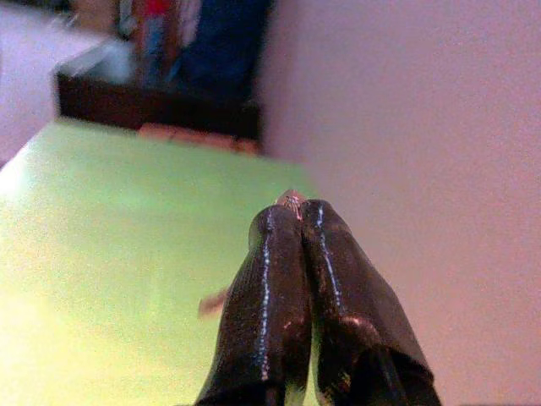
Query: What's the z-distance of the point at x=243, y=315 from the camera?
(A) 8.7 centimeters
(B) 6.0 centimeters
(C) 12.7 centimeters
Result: B
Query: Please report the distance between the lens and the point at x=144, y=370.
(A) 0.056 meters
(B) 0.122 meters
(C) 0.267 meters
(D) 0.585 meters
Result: C
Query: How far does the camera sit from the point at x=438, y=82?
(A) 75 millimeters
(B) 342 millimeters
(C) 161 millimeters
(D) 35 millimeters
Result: B
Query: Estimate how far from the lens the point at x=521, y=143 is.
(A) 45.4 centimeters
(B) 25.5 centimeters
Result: B
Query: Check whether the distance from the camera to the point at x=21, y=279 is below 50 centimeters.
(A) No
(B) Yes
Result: B
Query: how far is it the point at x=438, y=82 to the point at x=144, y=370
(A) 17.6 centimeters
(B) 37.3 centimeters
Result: B
